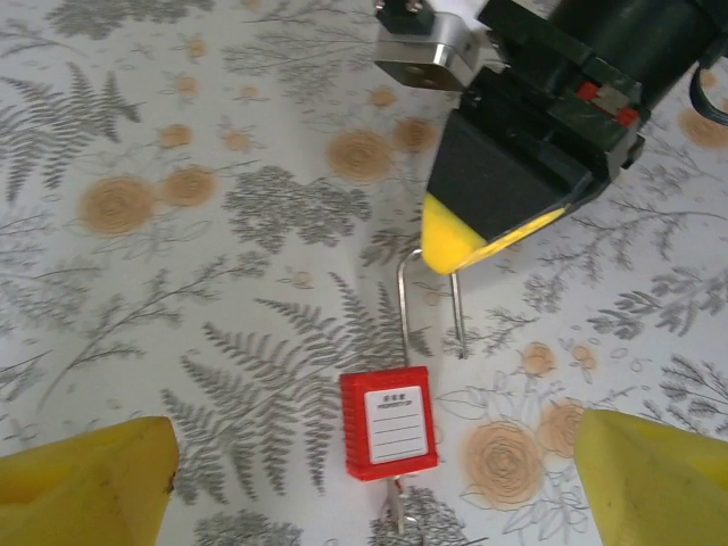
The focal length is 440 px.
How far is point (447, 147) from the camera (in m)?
0.18
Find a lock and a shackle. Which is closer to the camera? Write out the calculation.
Lock: pixel (387, 422), depth ≈ 19.3 cm
Shackle: pixel (404, 313), depth ≈ 24.3 cm
Comparison: 19.3 < 24.3
Answer: lock
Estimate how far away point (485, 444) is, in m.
0.22
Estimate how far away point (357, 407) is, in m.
0.19
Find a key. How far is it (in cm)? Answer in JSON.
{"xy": [397, 505], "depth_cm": 20.6}
